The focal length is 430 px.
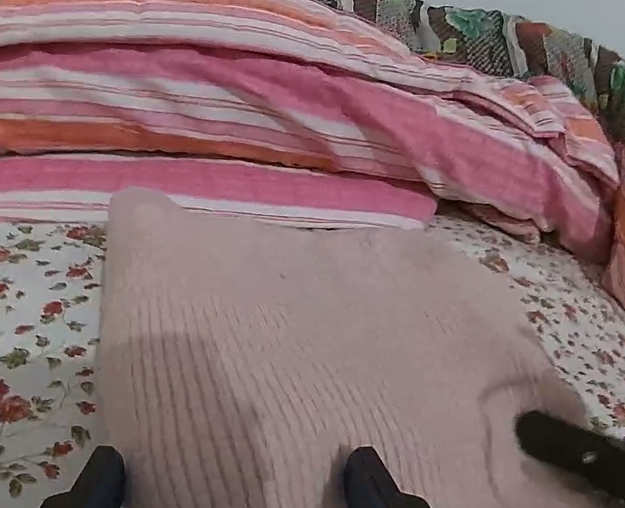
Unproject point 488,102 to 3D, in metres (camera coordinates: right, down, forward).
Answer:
(0.211, -0.185, 0.462)

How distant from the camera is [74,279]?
0.24 m

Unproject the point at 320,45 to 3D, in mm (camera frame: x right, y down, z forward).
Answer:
(16, -206, 389)

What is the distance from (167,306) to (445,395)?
0.12 metres

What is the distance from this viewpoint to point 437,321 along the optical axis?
20.7 cm

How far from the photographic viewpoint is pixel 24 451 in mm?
126

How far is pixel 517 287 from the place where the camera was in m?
0.38

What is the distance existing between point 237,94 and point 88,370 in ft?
0.95

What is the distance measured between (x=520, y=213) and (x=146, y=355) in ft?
1.60

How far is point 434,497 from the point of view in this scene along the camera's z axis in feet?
0.39

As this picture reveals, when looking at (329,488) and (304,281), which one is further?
(304,281)

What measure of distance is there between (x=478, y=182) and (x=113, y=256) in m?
0.39

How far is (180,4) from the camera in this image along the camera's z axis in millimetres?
352

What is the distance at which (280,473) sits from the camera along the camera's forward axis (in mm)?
108

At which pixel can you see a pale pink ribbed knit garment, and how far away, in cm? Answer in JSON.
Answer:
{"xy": [276, 349], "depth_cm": 15.7}

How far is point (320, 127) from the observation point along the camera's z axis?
1.330 ft

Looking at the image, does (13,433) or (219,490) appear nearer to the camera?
(219,490)

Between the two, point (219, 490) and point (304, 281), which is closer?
point (219, 490)
